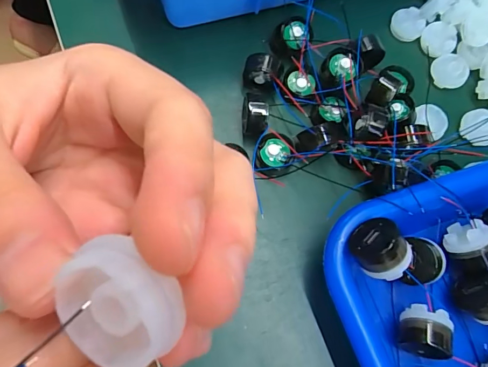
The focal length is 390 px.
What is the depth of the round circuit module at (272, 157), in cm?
20.2
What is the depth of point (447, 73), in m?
0.231
